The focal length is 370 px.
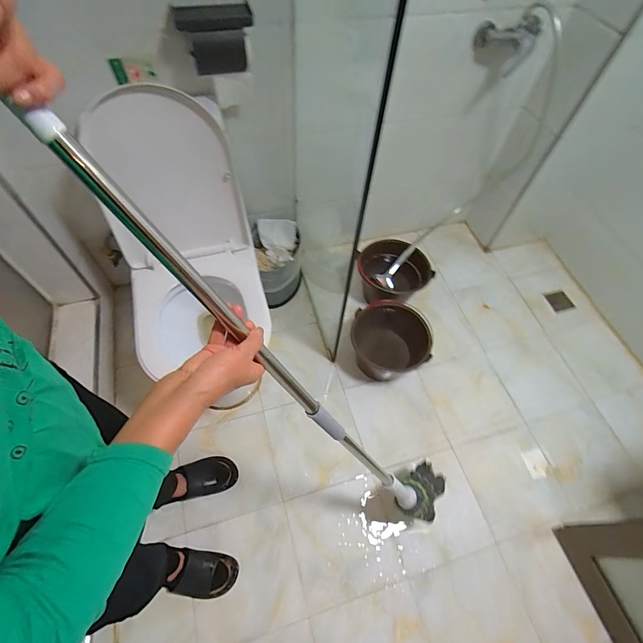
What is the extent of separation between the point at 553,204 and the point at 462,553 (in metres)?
1.38

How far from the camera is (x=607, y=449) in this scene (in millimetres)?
1266

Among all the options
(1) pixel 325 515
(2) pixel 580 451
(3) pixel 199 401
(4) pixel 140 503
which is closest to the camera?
(4) pixel 140 503

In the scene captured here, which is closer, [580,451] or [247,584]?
[247,584]

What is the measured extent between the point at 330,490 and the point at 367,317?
606 mm

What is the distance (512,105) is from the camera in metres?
1.28

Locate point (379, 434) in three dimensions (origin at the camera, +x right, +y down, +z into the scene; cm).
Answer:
(20.4, 40.0, 129.1)

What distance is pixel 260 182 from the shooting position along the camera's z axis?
1.34 metres

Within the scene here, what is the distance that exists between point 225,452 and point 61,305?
77.0 centimetres

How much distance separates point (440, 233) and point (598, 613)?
1432 millimetres

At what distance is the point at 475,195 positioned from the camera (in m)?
1.68

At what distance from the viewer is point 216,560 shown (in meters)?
1.04

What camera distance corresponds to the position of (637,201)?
134.9cm

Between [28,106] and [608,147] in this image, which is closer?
[28,106]

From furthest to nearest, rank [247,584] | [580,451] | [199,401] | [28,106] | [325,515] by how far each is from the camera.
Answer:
1. [580,451]
2. [325,515]
3. [247,584]
4. [199,401]
5. [28,106]

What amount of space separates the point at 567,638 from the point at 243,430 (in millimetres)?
1093

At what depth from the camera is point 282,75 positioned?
1.10 m

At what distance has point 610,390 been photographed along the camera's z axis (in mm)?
1456

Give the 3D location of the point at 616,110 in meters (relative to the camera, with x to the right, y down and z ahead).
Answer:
(0.996, -0.713, 1.234)

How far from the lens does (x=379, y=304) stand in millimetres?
1345

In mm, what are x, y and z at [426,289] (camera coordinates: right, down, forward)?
(405, -124, 1412)

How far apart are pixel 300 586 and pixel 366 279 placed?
0.99 metres

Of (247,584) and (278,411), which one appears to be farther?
(278,411)
